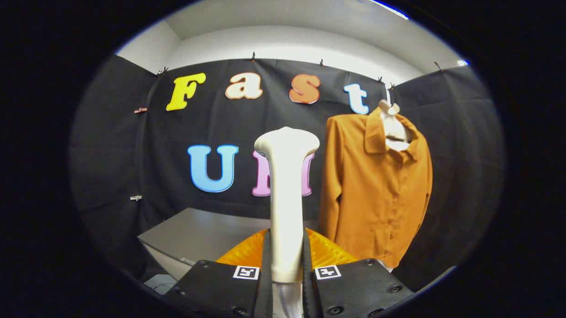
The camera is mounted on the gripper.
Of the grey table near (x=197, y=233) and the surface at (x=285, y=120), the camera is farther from the surface at (x=285, y=120).
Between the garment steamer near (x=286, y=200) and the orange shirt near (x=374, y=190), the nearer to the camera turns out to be the garment steamer.
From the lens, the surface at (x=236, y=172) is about 84 centimeters away.
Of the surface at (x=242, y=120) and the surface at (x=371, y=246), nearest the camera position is the surface at (x=371, y=246).
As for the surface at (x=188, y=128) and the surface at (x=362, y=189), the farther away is the surface at (x=188, y=128).
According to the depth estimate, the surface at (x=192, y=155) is 79 centimeters from the camera.
